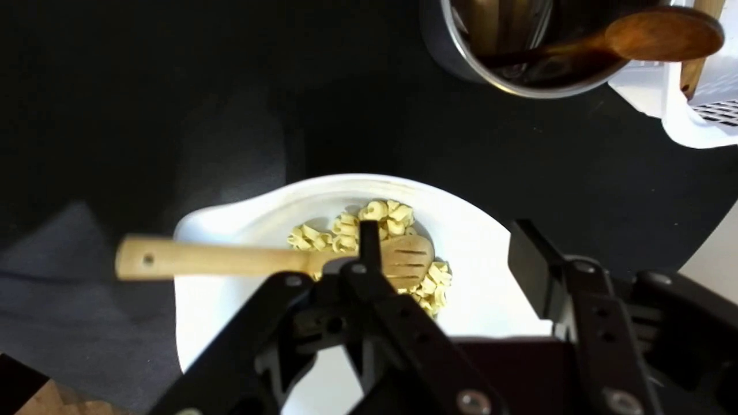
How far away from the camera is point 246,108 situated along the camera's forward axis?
0.429 m

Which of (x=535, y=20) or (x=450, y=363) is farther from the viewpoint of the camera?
(x=535, y=20)

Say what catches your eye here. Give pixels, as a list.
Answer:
- slotted wooden spoon (225, 259)

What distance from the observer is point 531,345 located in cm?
9.5

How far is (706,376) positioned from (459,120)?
360mm

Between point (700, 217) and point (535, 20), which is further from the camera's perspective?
point (700, 217)

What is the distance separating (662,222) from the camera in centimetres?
47.1

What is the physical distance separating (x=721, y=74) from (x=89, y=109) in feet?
2.105

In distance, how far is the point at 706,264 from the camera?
0.516 m

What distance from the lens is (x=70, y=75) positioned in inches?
16.37

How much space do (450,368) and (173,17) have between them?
0.437 meters

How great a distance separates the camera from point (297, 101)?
1.405 feet

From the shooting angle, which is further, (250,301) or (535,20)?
(535,20)

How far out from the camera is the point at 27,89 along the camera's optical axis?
1.375 ft

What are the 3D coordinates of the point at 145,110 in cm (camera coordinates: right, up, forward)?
(-22.9, 9.8, 42.7)

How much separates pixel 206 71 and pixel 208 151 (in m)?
0.080

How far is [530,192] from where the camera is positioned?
18.08 inches

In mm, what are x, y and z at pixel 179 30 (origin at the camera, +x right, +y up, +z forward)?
(-184, 171, 406)
